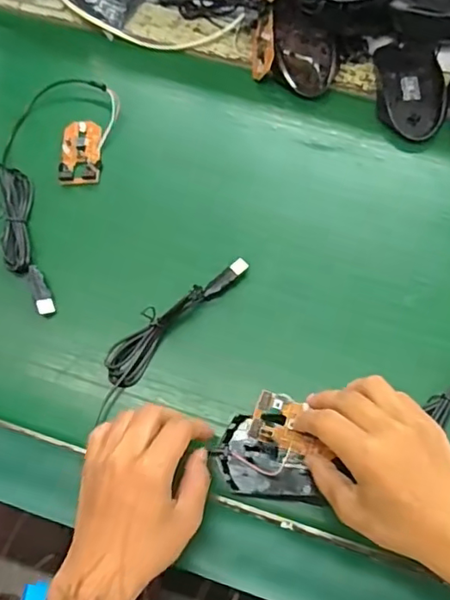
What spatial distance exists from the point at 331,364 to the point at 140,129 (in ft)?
0.97

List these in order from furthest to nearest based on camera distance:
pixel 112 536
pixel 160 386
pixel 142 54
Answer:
pixel 142 54, pixel 160 386, pixel 112 536

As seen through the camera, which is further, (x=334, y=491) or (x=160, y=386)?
(x=160, y=386)

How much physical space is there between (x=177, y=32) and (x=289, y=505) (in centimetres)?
48.9

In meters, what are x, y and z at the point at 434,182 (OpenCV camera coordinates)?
(0.194, -0.107, 0.514)

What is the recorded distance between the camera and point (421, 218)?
1.648 feet

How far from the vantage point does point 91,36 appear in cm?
63.7

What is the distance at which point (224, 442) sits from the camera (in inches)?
17.37

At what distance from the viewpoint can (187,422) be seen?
1.328ft

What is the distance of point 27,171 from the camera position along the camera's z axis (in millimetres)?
569

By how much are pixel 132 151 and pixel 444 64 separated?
31.8cm

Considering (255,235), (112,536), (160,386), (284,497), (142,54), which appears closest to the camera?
(112,536)

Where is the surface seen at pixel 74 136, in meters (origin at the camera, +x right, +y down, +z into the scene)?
(-0.142, -0.156, 0.580)

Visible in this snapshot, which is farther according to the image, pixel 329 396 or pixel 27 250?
pixel 27 250

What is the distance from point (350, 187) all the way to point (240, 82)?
16.3 centimetres

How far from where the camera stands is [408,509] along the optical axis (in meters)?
0.32

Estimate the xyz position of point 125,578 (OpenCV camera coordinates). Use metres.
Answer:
(-0.061, 0.171, 0.350)

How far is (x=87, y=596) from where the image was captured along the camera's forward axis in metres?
0.35

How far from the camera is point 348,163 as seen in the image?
1.759 ft

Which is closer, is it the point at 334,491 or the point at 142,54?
the point at 334,491

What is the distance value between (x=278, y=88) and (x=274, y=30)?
0.169ft

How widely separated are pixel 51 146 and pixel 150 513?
37.3 centimetres

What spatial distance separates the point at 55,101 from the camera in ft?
1.96
